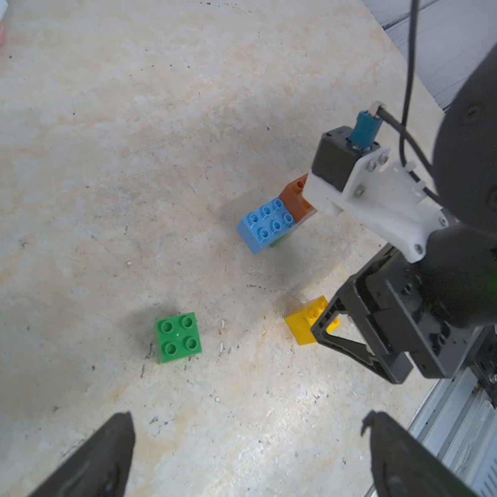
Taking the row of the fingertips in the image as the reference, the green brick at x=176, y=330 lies above it.
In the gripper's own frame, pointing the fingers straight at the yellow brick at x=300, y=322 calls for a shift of 57mm to the right and 85mm down.
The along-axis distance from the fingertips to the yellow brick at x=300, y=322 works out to 158mm.
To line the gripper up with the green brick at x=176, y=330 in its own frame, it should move 52mm to the left and 55mm down.
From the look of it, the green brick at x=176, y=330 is 218mm from the camera.
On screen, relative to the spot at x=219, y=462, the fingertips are higher.
